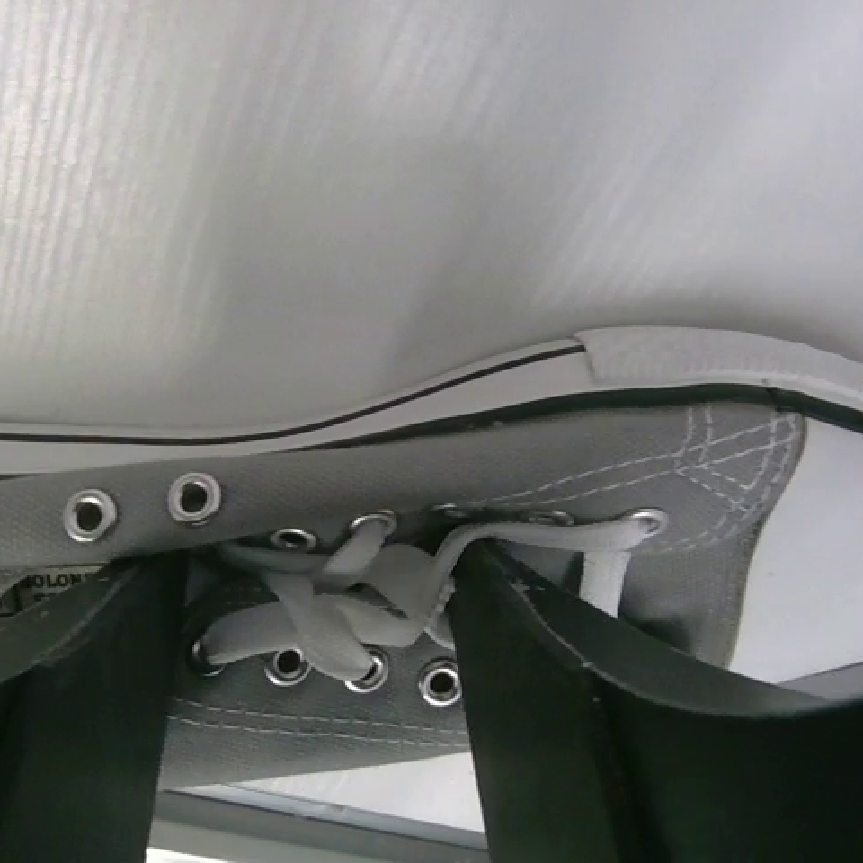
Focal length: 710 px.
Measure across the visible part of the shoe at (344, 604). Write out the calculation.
Physical span ≈ 6.9 cm
Edge pixels: (319, 419), (367, 763)
Apparent span = √((367 - 319)² + (763 - 419)²) = 347 px
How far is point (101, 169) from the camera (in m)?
0.12
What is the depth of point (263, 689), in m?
0.13
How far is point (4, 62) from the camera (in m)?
0.11
